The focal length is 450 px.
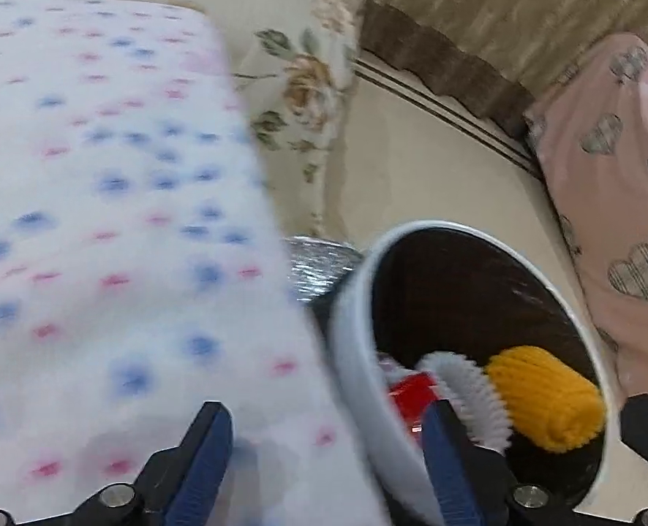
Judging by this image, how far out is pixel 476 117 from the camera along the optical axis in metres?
1.962

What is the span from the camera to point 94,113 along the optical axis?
0.618ft

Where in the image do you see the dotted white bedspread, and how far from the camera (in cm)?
(15, 255), 13.1 cm

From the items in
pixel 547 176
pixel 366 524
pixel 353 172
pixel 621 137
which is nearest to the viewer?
pixel 366 524

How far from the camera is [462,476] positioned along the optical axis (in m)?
0.083

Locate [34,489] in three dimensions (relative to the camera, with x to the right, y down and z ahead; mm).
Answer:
(-79, 60, 92)

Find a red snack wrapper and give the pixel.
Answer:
(414, 394)

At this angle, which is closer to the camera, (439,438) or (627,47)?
(439,438)

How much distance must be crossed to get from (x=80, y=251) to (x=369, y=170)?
112.4 cm

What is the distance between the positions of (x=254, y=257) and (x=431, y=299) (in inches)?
7.45

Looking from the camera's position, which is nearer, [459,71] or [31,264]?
[31,264]

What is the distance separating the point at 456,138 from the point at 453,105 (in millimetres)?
340

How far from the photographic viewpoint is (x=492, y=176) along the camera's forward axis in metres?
1.623

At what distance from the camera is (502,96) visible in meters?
1.910

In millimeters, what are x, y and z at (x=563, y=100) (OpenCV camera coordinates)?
(1061, -743, 1721)

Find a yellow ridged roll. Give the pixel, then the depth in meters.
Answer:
[549, 401], 0.242 meters

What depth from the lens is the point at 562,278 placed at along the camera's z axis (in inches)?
55.34

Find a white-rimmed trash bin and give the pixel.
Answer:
(344,328)

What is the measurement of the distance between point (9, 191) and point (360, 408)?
0.175 m

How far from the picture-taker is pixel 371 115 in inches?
56.97

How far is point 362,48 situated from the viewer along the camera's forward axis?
184.1 cm
